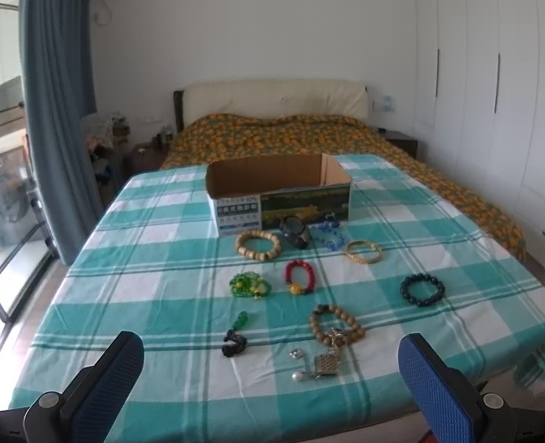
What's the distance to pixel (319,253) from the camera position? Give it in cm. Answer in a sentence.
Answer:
Seen from the camera, pixel (319,253) lies at a depth of 52.2 cm.
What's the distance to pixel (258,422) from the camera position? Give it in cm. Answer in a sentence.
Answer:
Seen from the camera, pixel (258,422) lies at a depth of 25.5 cm.
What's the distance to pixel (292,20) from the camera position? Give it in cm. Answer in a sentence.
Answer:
Seen from the camera, pixel (292,20) lies at a depth of 231.5 cm.
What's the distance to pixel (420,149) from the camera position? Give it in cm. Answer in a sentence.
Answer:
Seen from the camera, pixel (420,149) lies at a depth of 286.4 cm.
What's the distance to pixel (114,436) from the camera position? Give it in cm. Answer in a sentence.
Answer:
Seen from the camera, pixel (114,436) lies at a depth of 22.6 cm.
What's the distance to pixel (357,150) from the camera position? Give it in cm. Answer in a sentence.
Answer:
Seen from the camera, pixel (357,150) lies at a depth of 214.7 cm.
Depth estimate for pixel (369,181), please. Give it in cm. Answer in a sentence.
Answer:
The depth of pixel (369,181) is 82.5 cm.
